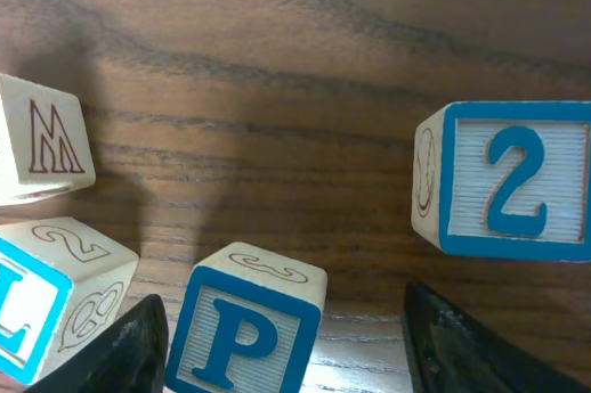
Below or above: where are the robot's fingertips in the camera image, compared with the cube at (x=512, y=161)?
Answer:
Below
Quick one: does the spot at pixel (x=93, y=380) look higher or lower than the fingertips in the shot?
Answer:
Lower
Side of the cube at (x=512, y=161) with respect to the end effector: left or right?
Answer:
Right
